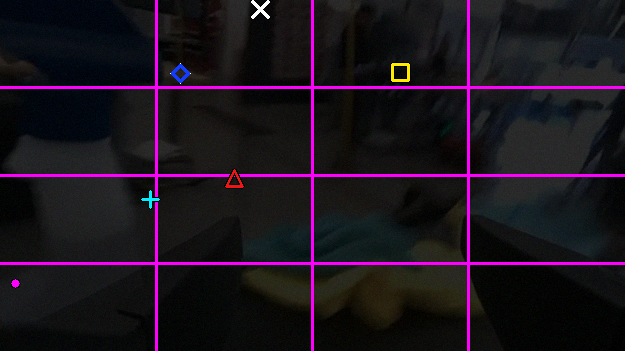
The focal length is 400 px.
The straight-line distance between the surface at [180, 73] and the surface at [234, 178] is 1.38 metres.
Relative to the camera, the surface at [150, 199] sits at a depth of 2.58 metres.
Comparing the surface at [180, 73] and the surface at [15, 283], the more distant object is the surface at [180, 73].
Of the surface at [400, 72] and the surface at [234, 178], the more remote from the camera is the surface at [400, 72].
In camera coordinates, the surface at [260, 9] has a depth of 5.17 metres.
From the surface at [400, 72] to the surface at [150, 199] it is 2.77 metres.
